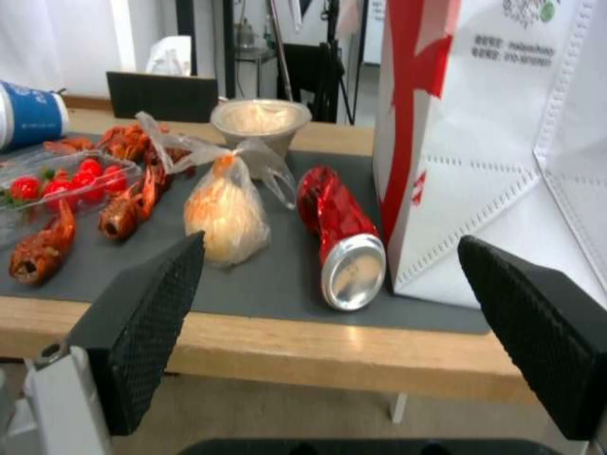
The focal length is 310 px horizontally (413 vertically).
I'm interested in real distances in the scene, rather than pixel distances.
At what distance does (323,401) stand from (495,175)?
101.7 centimetres

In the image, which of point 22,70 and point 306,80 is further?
point 306,80

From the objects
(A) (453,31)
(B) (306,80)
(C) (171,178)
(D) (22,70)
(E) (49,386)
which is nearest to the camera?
(E) (49,386)

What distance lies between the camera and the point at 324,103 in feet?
7.510

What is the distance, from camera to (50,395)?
61 mm

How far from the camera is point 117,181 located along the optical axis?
382mm

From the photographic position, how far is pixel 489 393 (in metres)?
0.241

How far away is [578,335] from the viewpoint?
0.071 metres

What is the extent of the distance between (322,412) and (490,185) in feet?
3.256

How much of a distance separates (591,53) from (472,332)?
0.177 m

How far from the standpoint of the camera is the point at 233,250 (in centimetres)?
30.9

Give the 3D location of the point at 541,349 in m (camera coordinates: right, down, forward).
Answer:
(0.063, 0.025, 0.081)

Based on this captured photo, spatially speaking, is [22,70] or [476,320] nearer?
[476,320]

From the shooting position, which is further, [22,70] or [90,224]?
[22,70]

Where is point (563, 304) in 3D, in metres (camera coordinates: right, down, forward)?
(0.067, 0.015, 0.079)

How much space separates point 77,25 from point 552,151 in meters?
1.005

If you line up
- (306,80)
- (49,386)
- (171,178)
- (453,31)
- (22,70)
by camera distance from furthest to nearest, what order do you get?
(306,80) > (22,70) > (171,178) > (453,31) > (49,386)

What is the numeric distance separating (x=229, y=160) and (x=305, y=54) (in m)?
2.498

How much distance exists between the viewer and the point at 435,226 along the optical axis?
264 millimetres

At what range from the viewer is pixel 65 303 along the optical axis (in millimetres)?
257

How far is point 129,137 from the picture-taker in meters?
0.494

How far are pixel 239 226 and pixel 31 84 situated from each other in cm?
93.9

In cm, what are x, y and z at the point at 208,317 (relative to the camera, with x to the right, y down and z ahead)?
(-8.2, 5.8, 25.6)
